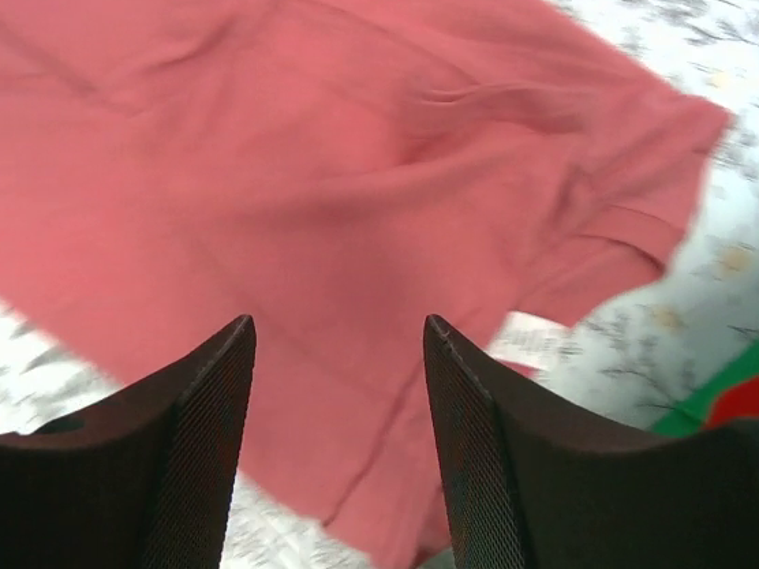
To keep the part of the green basket @ (690, 415) in view, which half of the photo should you cover, the left or right? Answer in JSON.
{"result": "left"}
Suppose the image is mirrored across its vertical midline. Is the green basket @ (690, 415) then left or right of centre? Answer in JSON.
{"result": "left"}
